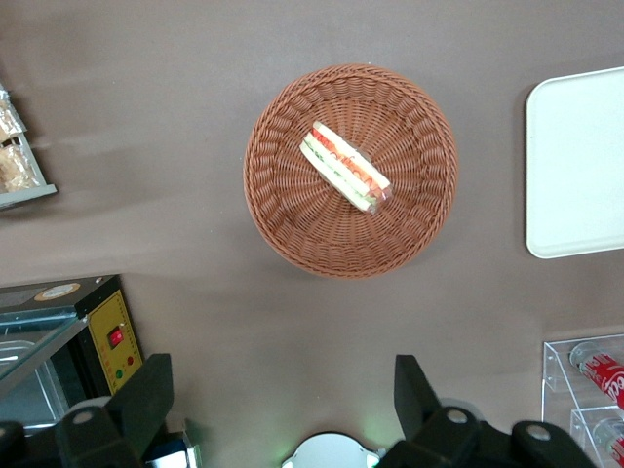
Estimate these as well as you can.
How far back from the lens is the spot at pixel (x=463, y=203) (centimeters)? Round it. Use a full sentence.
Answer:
From where the picture was taken, the spot at pixel (x=463, y=203) is about 58 centimeters away.
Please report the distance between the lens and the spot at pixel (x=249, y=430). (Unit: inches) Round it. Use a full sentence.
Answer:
The camera sees the spot at pixel (x=249, y=430) at a depth of 28 inches.
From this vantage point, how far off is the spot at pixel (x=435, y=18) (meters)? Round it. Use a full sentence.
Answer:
Measured from the camera, the spot at pixel (x=435, y=18) is 0.51 meters away.
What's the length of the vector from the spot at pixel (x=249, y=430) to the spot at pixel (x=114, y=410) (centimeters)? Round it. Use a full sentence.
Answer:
The distance of the spot at pixel (x=249, y=430) from the spot at pixel (x=114, y=410) is about 68 centimeters.
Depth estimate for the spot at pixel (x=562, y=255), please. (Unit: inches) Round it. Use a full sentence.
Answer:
The camera sees the spot at pixel (x=562, y=255) at a depth of 23 inches.
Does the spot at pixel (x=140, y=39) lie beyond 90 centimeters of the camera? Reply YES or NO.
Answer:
NO
